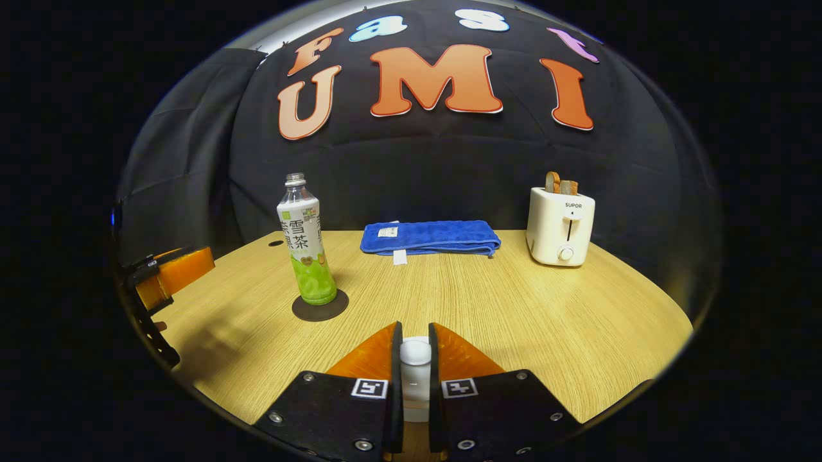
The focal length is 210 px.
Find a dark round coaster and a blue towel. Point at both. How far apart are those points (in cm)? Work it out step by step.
Dark round coaster: at (306, 312), depth ≈ 27.4 cm
Blue towel: at (429, 236), depth ≈ 56.5 cm
Offset in the image plane ≈ 25.3 cm
Depth offset = 56.5 - 27.4 = 29.1 cm
Total distance = sqrt(offset in the image plane^2 + depth offset^2) = sqrt(25.3^2 + 29.1^2) = 38.6 cm
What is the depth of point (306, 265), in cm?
27.2
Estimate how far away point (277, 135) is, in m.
0.591
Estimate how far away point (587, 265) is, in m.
0.349
